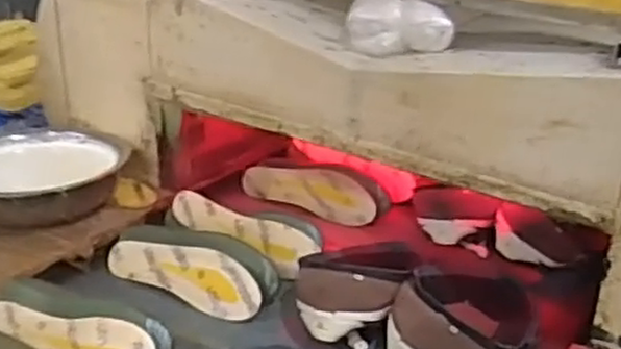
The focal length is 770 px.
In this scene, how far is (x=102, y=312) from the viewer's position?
3.365 ft

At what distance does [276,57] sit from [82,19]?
16.05 inches

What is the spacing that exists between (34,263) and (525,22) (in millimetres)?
788

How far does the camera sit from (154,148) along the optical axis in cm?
136.7

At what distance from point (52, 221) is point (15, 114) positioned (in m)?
0.537

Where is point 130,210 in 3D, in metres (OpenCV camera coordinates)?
(-0.295, 0.061, 1.330)

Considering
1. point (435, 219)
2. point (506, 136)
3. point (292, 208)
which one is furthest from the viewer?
point (292, 208)

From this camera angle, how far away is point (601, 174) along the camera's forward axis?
92.7 cm

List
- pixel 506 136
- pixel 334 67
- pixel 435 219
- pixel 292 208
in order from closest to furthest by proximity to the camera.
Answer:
pixel 506 136
pixel 334 67
pixel 435 219
pixel 292 208

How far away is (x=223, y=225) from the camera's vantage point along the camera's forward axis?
1272mm

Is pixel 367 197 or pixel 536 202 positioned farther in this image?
pixel 367 197

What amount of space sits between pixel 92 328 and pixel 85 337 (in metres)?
0.013

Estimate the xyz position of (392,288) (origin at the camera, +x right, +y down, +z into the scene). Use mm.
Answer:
(110, 152, 1025)

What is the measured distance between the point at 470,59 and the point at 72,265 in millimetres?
680

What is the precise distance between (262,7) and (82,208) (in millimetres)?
428

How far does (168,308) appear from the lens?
1183 millimetres

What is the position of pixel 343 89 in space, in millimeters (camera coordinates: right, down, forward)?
(48, -121, 1105)

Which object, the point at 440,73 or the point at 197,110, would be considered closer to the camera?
the point at 440,73

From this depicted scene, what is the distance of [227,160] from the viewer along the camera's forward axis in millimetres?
1522

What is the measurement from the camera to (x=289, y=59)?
1.127 m

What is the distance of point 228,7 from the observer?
46.34 inches

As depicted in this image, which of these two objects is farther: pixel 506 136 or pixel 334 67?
pixel 334 67

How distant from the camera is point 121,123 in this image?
1.392 m
